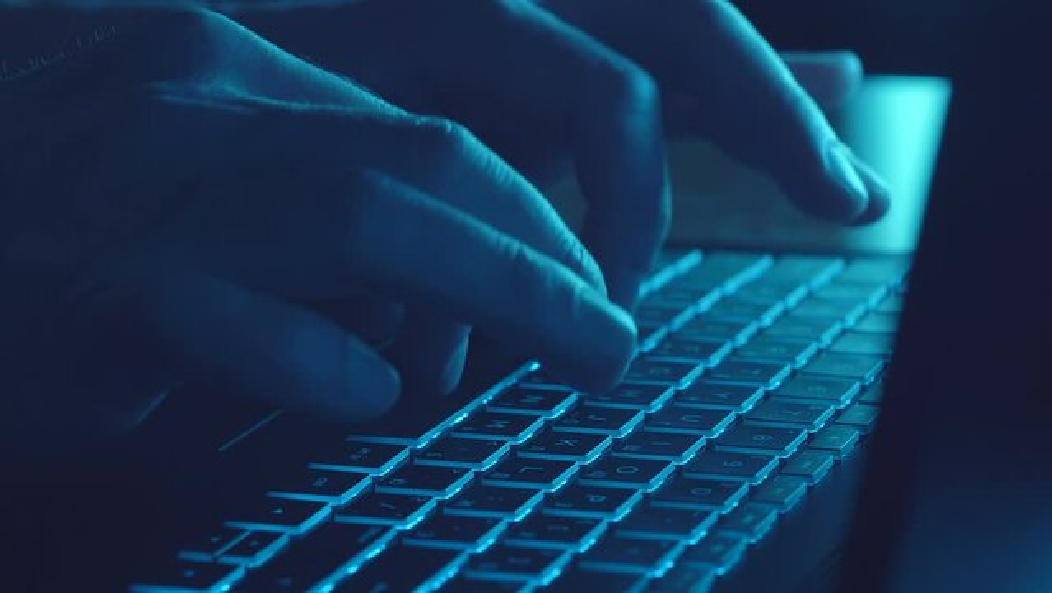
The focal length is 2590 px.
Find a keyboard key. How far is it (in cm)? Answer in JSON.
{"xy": [517, 564], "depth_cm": 37.3}
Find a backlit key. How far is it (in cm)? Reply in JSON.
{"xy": [665, 524], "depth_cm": 38.7}
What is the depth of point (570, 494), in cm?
40.2
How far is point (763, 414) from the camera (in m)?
0.44
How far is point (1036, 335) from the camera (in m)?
0.35
